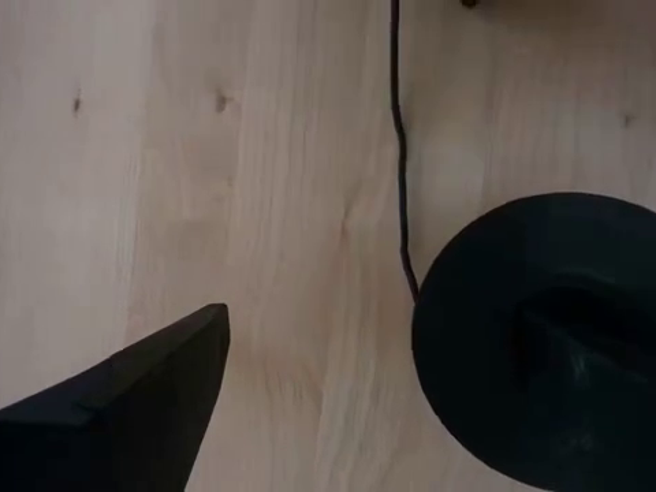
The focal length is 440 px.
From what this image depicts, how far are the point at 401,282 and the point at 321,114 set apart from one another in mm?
65

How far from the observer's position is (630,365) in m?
0.073

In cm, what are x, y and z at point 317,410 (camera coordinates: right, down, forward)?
(-0.4, 6.0, 15.9)

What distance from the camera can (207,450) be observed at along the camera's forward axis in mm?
175

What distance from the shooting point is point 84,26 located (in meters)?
0.190

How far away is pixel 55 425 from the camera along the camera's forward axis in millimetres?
50

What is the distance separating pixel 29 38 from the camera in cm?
20.0

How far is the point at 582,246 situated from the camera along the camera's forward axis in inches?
3.83

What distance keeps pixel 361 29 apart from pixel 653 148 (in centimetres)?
9.8

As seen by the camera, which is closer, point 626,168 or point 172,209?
point 626,168

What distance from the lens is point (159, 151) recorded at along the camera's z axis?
179mm

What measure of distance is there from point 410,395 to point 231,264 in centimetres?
8.1

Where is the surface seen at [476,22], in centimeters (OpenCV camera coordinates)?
(4.7, -7.1, 13.9)

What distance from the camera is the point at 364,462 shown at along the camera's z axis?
154 millimetres

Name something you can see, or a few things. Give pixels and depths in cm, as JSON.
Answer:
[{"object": "puck", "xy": [577, 321], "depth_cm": 9.5}]

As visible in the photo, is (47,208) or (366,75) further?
(47,208)

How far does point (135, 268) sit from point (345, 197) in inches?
3.70

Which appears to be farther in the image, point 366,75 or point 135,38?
point 135,38
